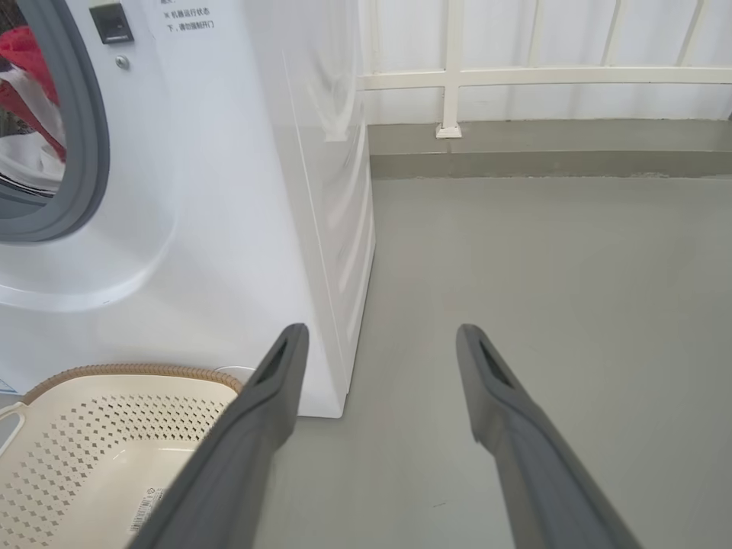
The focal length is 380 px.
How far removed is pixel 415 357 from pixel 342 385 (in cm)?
14.7

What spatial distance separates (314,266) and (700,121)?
132.7 centimetres

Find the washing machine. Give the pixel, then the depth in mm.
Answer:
[226,191], 273 mm

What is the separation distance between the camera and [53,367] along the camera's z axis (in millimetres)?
480

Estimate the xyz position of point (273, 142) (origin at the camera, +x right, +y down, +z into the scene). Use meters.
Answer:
(-0.061, -0.087, 0.245)

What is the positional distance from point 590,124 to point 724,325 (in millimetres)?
737

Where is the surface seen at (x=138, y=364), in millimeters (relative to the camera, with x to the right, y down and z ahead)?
(-267, 106, 435)

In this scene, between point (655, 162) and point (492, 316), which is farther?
point (655, 162)

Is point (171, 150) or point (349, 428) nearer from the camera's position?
point (171, 150)

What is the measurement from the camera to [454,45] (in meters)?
0.889

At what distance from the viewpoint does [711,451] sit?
426mm

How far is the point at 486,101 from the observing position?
1097 millimetres

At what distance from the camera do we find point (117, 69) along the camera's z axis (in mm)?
241

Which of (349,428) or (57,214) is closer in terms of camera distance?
(57,214)

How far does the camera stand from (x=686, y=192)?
2.803ft

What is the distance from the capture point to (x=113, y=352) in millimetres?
437

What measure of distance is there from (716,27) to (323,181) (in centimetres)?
118.3

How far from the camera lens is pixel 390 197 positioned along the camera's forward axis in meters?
0.950
